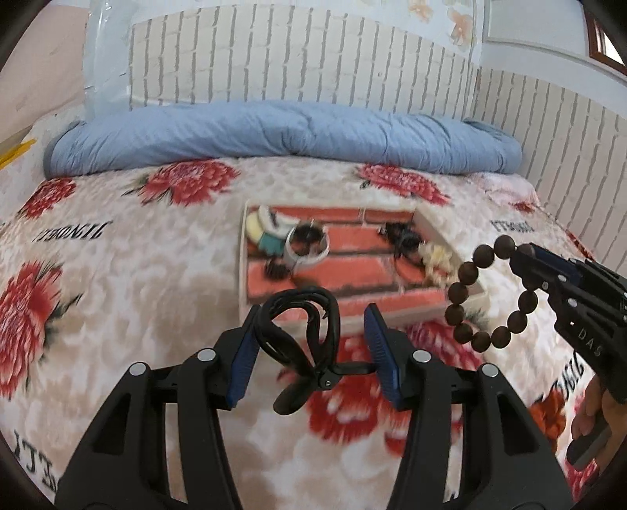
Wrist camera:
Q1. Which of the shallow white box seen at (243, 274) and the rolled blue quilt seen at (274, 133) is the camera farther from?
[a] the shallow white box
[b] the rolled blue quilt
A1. b

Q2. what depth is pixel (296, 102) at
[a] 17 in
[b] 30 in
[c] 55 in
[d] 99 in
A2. b

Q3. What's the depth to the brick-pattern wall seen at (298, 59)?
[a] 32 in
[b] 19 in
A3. a

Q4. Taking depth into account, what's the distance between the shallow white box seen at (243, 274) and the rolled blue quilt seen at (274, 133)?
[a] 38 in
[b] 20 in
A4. b

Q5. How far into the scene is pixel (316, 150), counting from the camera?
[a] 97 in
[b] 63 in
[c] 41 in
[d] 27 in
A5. d

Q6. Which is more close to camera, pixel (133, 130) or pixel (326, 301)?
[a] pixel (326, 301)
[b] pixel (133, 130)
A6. a

